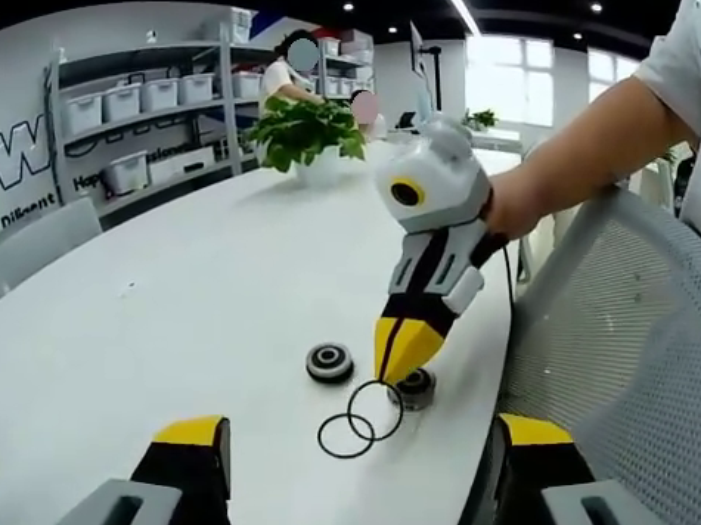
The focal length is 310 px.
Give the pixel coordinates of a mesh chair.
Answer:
(650, 360)

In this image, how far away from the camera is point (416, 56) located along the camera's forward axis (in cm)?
166.5

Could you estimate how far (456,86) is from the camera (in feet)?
14.315

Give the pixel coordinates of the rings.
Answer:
(360, 425)

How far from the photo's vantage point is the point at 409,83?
14.793 feet

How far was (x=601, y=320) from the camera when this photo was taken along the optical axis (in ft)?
0.661

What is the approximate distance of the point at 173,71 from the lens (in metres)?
2.125

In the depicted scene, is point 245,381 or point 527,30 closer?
point 245,381

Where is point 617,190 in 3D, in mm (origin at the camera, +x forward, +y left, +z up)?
(226, -270, 79)

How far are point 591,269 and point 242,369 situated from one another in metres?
0.370

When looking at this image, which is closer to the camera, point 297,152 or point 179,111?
point 297,152

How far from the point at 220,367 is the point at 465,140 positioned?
1.013 feet

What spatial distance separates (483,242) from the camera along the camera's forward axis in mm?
208

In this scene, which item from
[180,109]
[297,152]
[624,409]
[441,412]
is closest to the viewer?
[624,409]

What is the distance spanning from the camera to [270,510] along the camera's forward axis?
0.162 m

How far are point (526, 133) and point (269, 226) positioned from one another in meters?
5.068

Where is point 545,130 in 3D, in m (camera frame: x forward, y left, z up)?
(4.017, -3.094, 2.205)

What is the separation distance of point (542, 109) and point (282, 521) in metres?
5.542

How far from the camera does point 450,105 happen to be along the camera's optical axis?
4504 millimetres
